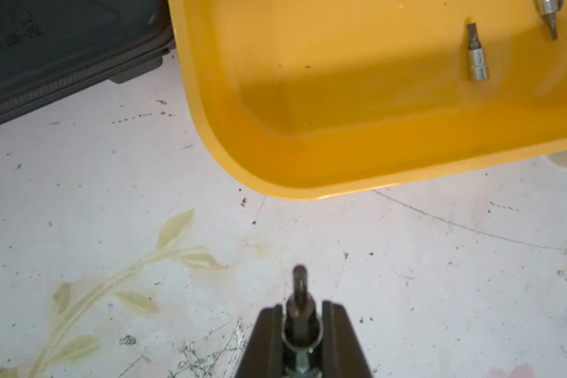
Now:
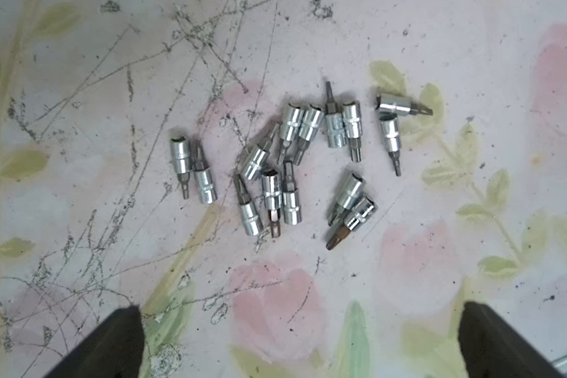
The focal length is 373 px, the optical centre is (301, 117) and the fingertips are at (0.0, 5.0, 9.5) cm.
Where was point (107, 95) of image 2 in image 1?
out of view
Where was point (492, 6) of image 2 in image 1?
[446, 353]
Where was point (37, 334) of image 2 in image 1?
out of view
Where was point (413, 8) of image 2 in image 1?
[382, 352]
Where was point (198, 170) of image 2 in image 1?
out of view
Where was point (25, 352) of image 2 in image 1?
out of view
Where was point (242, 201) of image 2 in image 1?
out of view
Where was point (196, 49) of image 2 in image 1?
[197, 377]
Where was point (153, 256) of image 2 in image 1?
out of view
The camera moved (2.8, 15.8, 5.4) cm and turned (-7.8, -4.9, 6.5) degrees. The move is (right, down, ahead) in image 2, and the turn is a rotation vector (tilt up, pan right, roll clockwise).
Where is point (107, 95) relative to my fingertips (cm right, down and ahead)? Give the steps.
In image 1: out of view, so can't triangulate
Estimated depth ≈ 20.3 cm
Right of the camera = (x − centre x) × depth ÷ focal length = (107 − 301) × 20.3 ÷ 373 = -10.6 cm
Down from the camera = (y − centre y) × depth ÷ focal length = (95 − 117) × 20.3 ÷ 373 = -1.2 cm
From the fingertips = (right, down, depth) − fingertips = (-10.6, -1.2, 20.3) − (0.0, 5.0, 9.5) = (-10.6, -6.2, 10.8) cm
Is that point where the fingertips would close? no
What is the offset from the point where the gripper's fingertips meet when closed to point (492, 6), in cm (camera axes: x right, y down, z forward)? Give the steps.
In image 1: (446, 353)
Lens distortion: small, but non-square pixels can throw off triangulation
Estimated depth ≈ 20.4 cm
Right of the camera ≈ 10.5 cm
Down from the camera ≈ -5.7 cm
From the fingertips = (right, down, depth) − fingertips = (10.5, -5.7, 20.4) − (0.0, 5.0, 9.5) = (10.5, -10.7, 10.9) cm
Is that point where the fingertips would close? no
